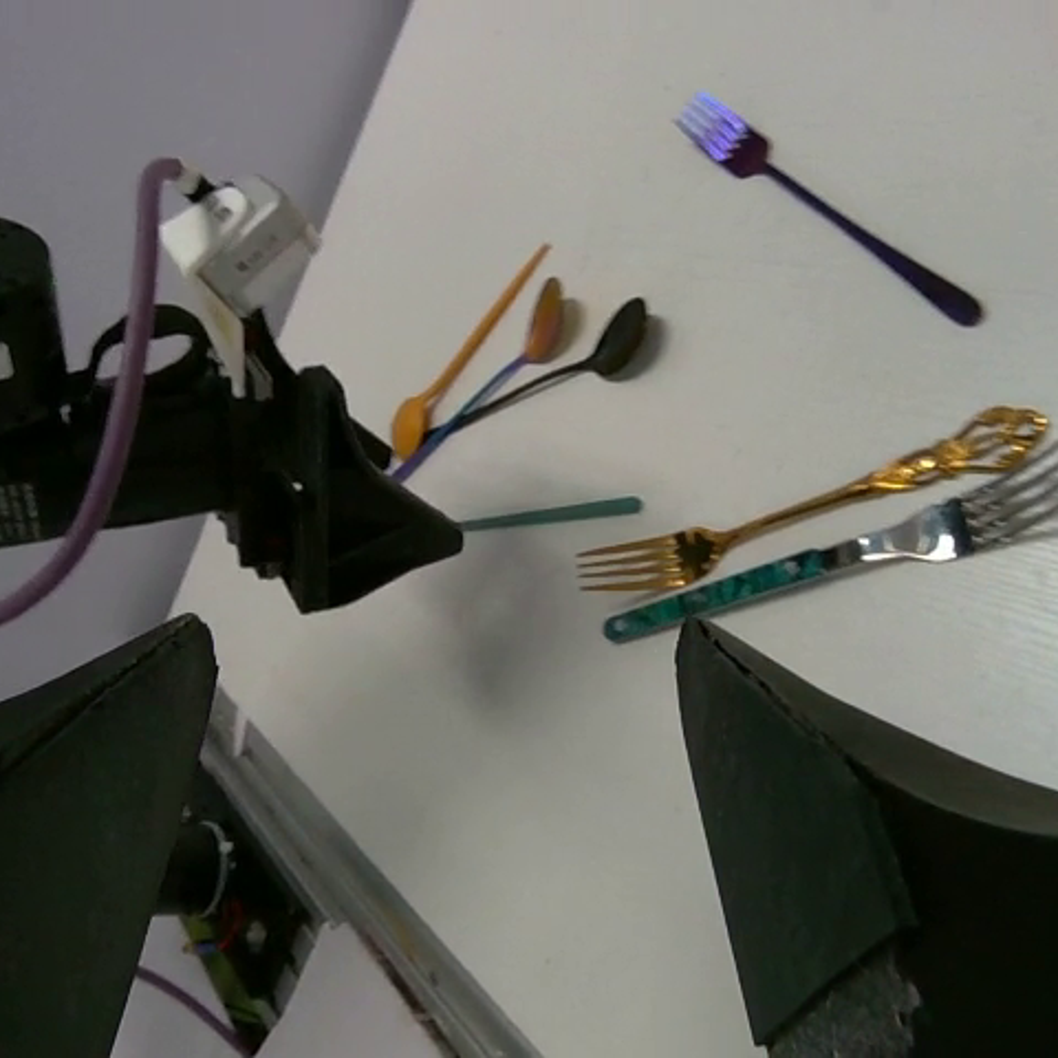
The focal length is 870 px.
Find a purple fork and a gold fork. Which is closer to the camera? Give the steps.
Purple fork: at (728, 142), depth ~ 46.1 cm
Gold fork: at (1001, 435), depth ~ 32.3 cm
Comparison: 32.3 < 46.1
Closer to the camera: gold fork
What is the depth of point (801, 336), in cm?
40.1
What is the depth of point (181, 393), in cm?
34.4
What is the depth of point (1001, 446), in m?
0.323
